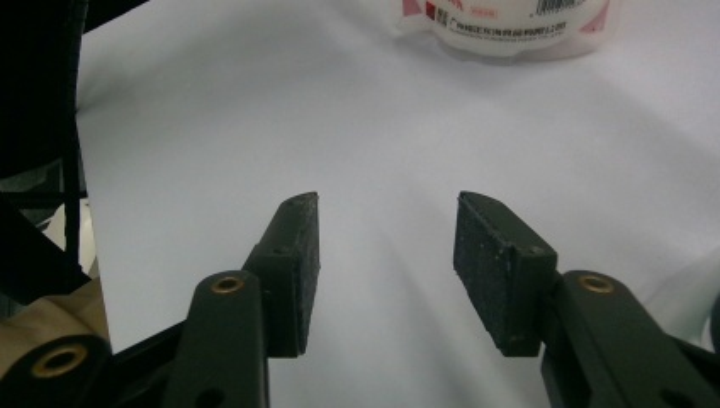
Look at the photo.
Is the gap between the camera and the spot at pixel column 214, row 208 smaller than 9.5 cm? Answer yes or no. No.
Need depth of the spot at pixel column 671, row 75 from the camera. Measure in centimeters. The distance from the camera to the spot at pixel column 671, row 75 is 18.4 cm.
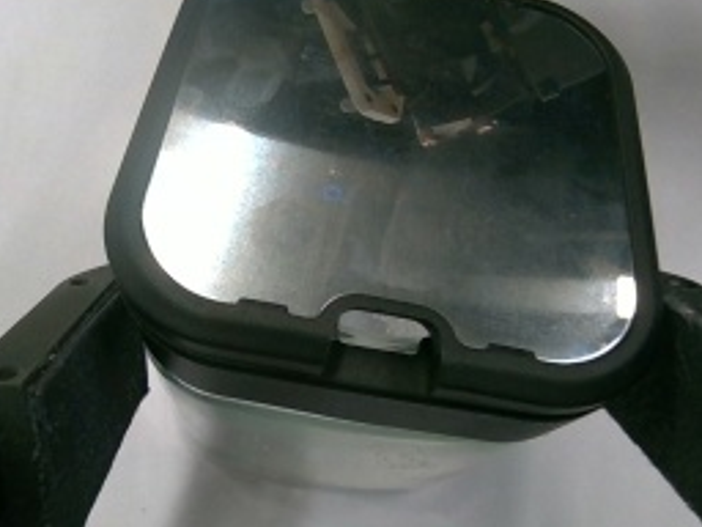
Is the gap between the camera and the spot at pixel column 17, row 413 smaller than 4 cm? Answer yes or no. No.
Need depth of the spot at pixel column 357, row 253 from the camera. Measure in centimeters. The distance from the camera to the spot at pixel column 357, row 253 is 7.2 cm.
